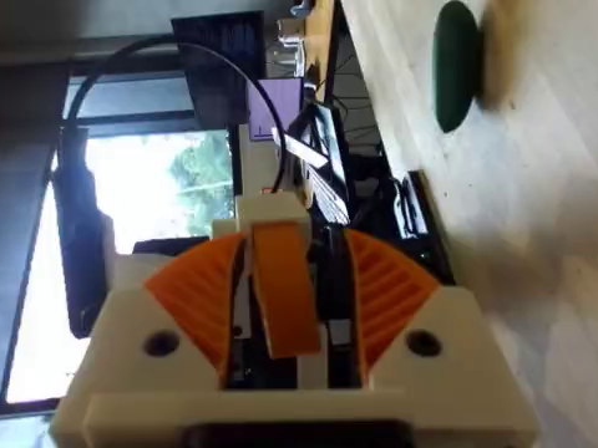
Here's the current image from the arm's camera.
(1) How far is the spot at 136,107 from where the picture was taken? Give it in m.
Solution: I'd say 2.746 m.
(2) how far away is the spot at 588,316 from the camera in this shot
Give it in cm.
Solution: Looks like 25.1 cm.
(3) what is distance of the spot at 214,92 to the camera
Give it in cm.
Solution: About 198.7 cm from the camera.
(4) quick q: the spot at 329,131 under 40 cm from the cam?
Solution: No
